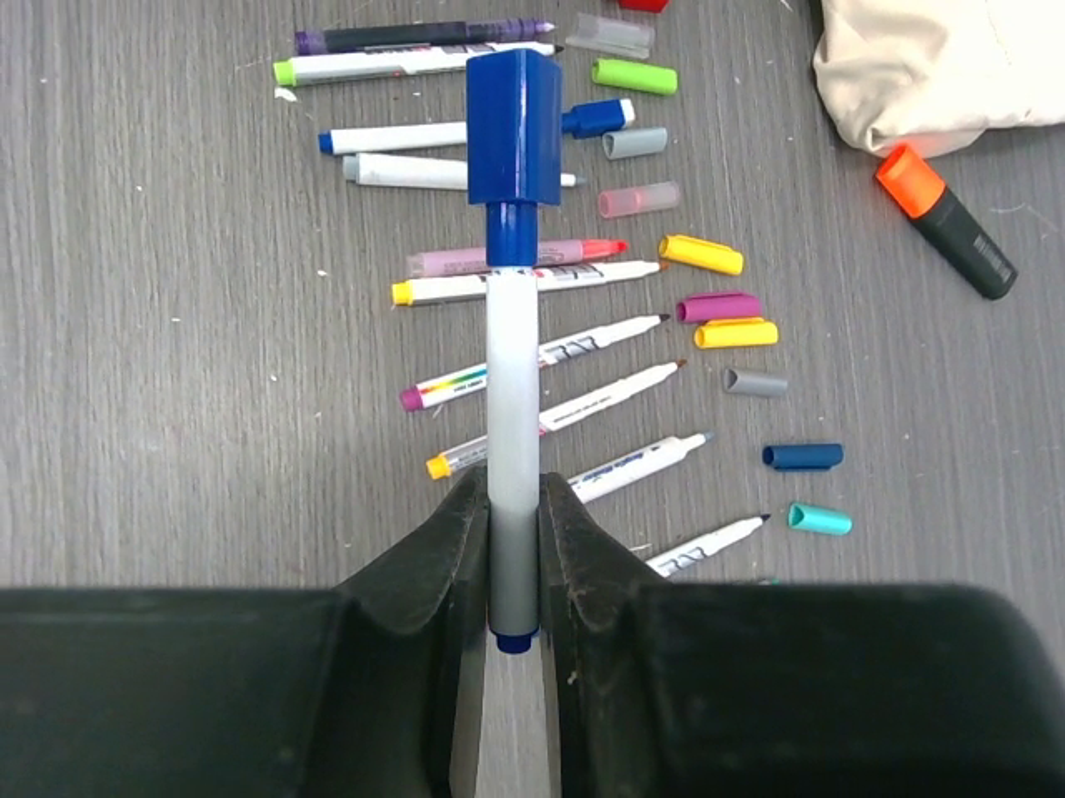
Query: What's the physical length of the small blue pen cap at (516, 83)?
(a) 3 centimetres
(b) 7 centimetres
Result: a
Query: From the image, estimate how long the orange cap at (911, 182) really is. No need to be exact.
Result: 4 centimetres
Query: I'm trying to figure out if the orange cap at (911, 182) or the small blue pen cap at (516, 83) is closer to the camera. Which?
(a) the small blue pen cap
(b) the orange cap
Result: a
